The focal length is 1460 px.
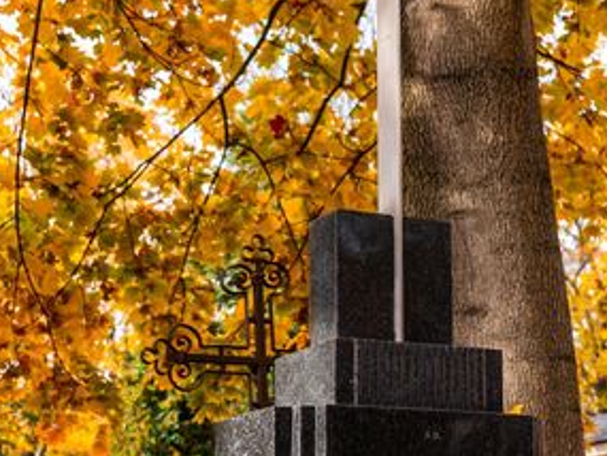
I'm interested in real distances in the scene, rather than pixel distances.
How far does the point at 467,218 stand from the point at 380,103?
0.72 m

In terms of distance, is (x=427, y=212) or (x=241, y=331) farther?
(x=241, y=331)

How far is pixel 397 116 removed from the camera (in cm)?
614

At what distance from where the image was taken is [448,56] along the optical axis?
681 centimetres

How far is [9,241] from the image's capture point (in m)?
10.8

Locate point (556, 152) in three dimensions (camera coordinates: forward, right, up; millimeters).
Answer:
(10536, 1837, 548)

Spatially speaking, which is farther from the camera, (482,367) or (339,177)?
(339,177)

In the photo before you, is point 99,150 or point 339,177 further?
point 99,150

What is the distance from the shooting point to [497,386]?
5742mm

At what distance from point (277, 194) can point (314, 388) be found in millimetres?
4898

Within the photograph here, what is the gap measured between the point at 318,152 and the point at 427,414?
17.5 feet

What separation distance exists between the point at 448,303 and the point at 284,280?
4335 millimetres

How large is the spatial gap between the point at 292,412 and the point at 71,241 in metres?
5.45

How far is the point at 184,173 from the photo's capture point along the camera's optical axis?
1158 cm

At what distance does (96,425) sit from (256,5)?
4.90 meters

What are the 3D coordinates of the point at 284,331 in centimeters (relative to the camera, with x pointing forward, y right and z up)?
(1103, -14, -78)

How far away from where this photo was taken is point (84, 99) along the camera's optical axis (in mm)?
10590

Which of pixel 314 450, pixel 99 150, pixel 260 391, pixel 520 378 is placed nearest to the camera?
pixel 314 450

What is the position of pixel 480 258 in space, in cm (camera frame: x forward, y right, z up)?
(654, 79, -14)

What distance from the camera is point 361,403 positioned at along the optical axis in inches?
215

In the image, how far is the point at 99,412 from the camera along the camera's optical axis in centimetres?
1078

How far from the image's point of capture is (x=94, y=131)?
10.4 meters

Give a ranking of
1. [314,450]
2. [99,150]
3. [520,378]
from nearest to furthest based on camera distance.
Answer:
[314,450], [520,378], [99,150]
